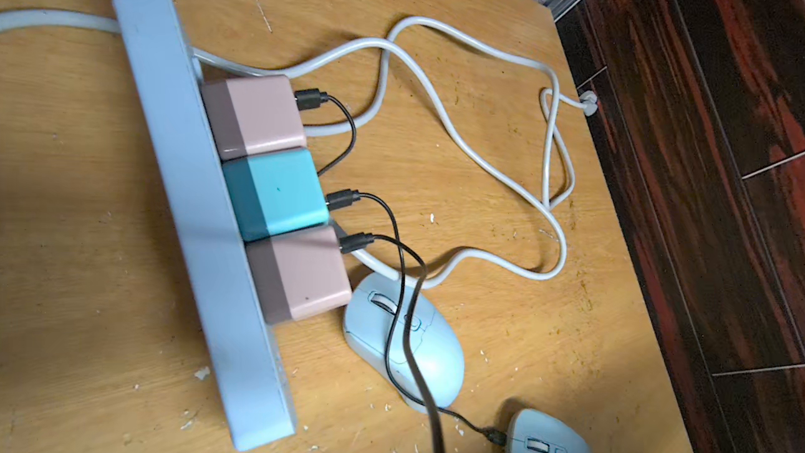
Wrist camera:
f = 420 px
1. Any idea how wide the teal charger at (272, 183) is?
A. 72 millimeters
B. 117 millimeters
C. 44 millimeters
C.
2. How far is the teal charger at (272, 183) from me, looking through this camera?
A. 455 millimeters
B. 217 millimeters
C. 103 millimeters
B.
